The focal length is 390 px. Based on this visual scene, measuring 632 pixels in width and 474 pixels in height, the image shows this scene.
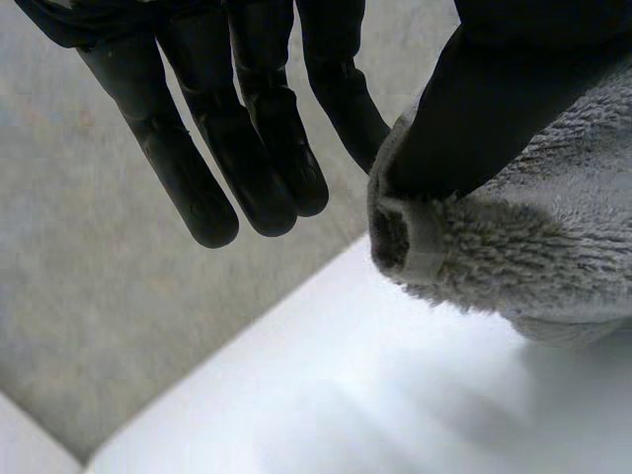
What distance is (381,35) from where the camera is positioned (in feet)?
2.384

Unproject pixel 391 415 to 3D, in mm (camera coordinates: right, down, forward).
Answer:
(64, 150, 332)

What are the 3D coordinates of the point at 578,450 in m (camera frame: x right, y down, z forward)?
(0.157, 0.127, 0.231)

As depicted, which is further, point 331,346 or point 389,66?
point 389,66

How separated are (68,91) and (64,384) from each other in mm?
431

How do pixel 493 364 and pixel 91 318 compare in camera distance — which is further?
pixel 91 318

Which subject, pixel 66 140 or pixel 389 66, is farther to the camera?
pixel 389 66

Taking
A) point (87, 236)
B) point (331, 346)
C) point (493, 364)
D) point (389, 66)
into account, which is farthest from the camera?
point (389, 66)

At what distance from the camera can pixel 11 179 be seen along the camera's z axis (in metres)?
0.530

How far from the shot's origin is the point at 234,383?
1.753ft

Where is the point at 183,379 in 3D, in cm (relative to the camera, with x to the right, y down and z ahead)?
(-22.2, 23.2, 64.1)

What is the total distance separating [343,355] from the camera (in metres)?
0.446

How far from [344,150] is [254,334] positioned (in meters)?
0.365

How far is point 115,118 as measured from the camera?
1.875ft

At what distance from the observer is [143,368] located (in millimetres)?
618

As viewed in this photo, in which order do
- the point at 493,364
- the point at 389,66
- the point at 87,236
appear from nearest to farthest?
the point at 493,364
the point at 87,236
the point at 389,66

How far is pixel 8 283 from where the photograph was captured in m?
0.539

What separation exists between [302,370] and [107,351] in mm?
333

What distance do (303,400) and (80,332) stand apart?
0.379 meters

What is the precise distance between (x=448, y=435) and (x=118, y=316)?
51.2 cm

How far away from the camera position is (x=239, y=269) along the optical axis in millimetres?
664

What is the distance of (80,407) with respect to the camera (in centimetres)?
58.8

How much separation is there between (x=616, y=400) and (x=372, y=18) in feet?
2.313
